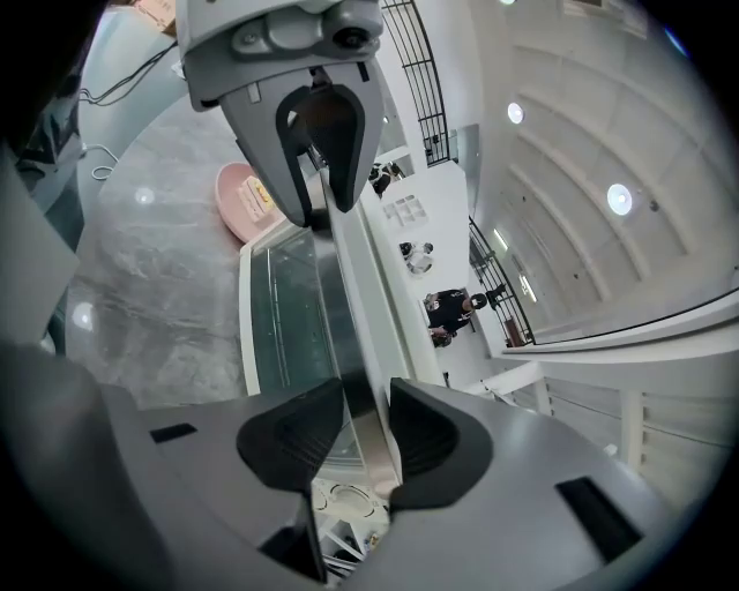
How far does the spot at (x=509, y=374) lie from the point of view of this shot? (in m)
Roughly 1.827 m
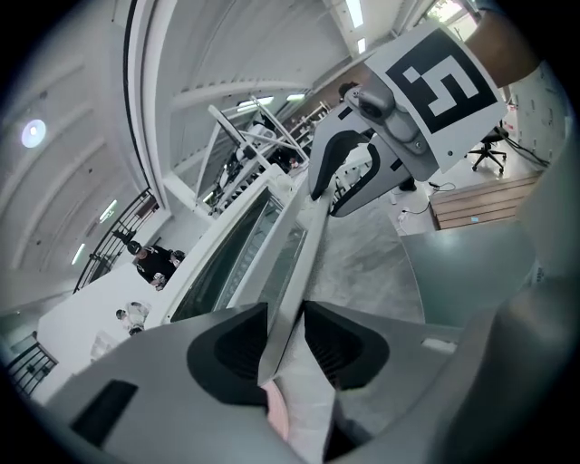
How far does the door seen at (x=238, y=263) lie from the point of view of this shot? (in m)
Roughly 0.254 m
